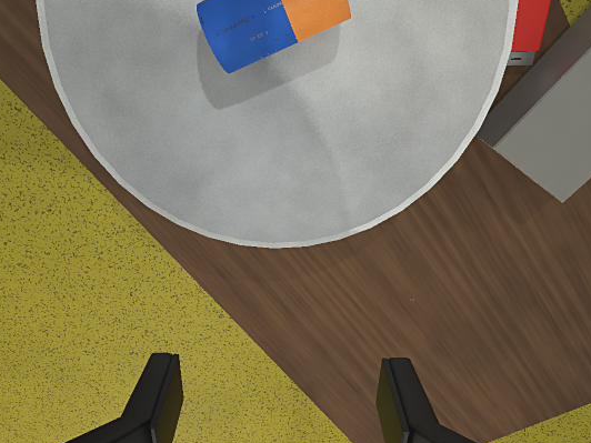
Operator: Which is further into the scene, the battery at (274, 8) or the bowl at (291, 110)?
Robot: the bowl
Operator: Which one is deeper in the image, the box at (572, 99) or point (299, 354)?
Robot: point (299, 354)
Operator: the depth at point (168, 113)?
Robot: 213 mm
